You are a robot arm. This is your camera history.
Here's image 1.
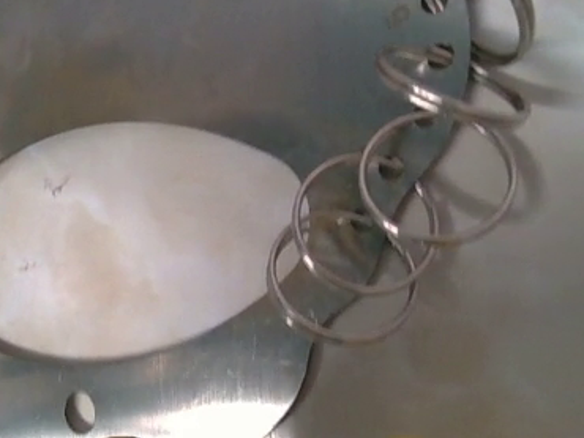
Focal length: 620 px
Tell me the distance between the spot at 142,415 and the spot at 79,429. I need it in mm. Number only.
19

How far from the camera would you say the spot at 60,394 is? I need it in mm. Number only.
134

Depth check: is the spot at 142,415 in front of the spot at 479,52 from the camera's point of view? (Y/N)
N

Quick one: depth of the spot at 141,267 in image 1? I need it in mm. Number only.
126

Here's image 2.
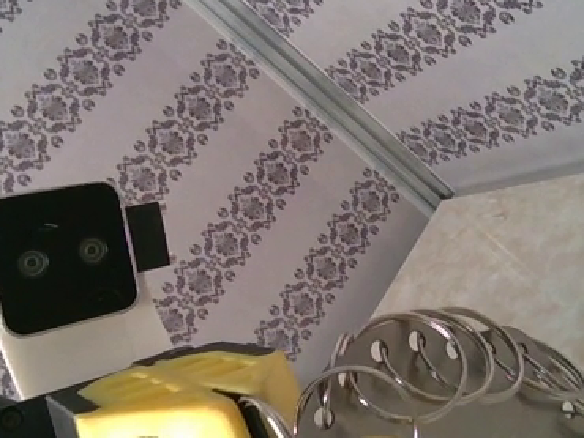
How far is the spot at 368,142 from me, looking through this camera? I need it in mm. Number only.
880

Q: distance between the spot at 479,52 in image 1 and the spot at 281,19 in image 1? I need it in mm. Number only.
36

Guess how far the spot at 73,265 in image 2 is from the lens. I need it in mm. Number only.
185

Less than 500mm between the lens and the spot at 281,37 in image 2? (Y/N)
N

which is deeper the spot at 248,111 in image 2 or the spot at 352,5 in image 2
spot at 248,111 in image 2

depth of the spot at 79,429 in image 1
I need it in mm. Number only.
131

